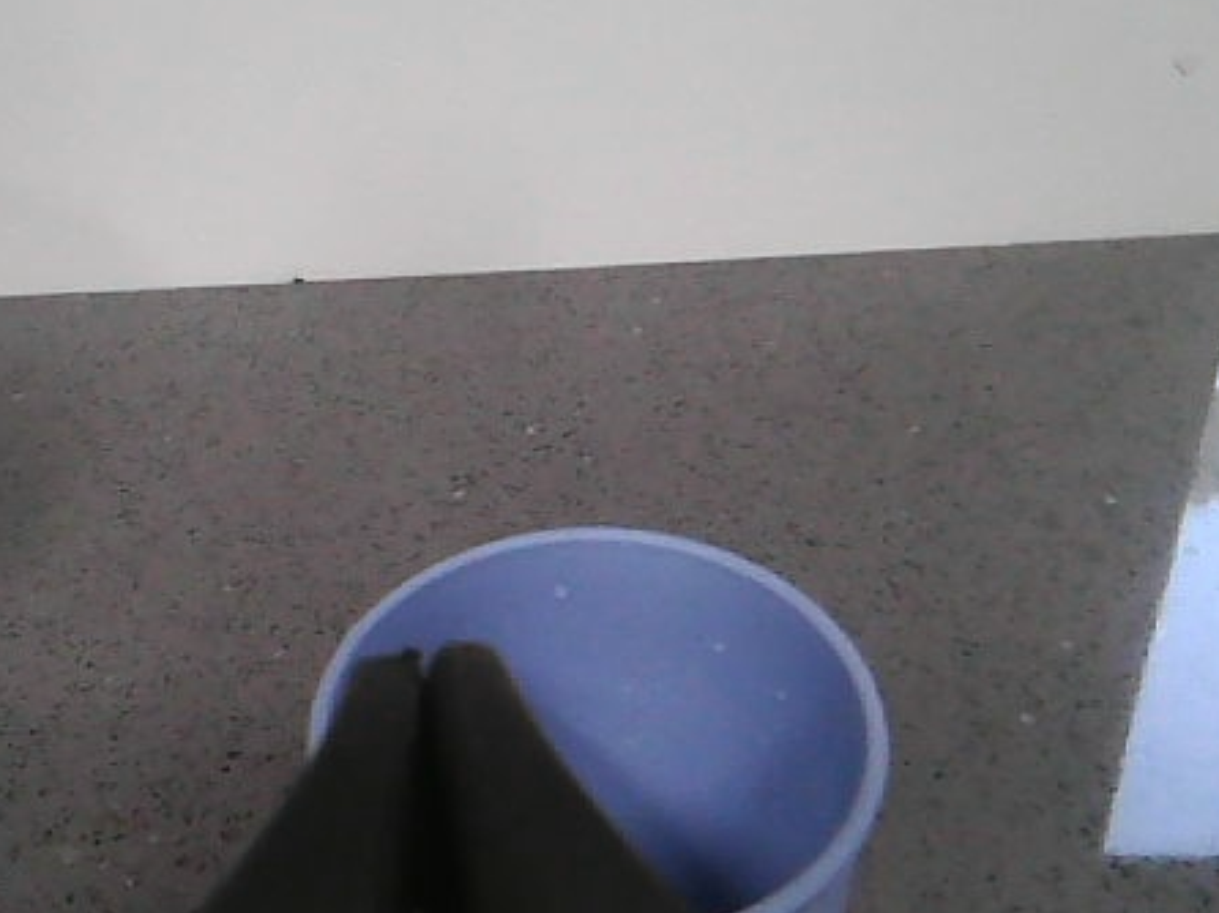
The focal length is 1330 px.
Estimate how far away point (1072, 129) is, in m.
0.483
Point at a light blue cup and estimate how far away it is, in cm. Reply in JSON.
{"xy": [692, 687], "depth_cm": 23.4}
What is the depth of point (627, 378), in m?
0.463
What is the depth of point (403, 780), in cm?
9.1
